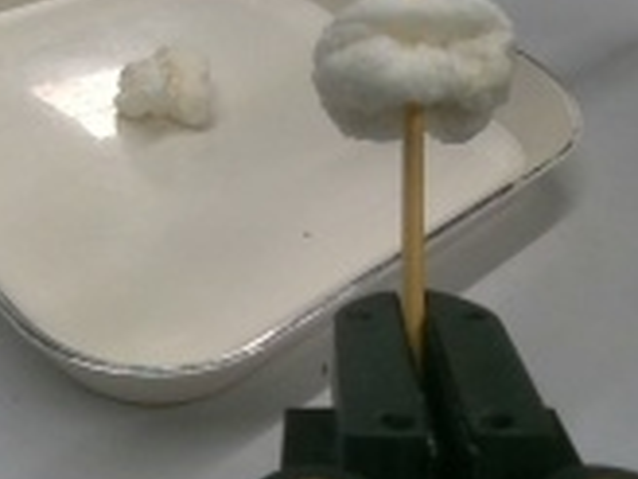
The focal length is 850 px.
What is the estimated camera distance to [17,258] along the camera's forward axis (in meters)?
0.175

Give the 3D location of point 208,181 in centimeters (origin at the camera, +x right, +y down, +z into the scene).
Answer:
(-2.6, -1.3, 20.0)

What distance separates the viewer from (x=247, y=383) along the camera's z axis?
0.161 meters

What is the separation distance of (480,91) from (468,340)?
0.026m

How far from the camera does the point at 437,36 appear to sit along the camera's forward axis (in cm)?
8.8

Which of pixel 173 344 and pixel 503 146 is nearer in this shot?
pixel 173 344

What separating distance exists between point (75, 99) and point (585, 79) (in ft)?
0.496

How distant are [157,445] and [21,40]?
132 millimetres

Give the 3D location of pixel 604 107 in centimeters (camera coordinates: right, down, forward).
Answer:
(8.4, -3.9, 25.3)

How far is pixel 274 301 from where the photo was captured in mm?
176

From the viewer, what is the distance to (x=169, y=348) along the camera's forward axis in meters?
0.164

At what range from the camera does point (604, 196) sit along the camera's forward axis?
221mm

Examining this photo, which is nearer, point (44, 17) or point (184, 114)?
point (184, 114)

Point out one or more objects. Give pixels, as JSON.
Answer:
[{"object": "wooden skewer", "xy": [414, 239]}]

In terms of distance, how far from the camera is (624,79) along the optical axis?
0.267m

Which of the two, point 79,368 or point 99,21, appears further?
point 99,21

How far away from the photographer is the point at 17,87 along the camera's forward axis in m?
0.216

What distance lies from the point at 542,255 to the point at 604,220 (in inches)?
0.97
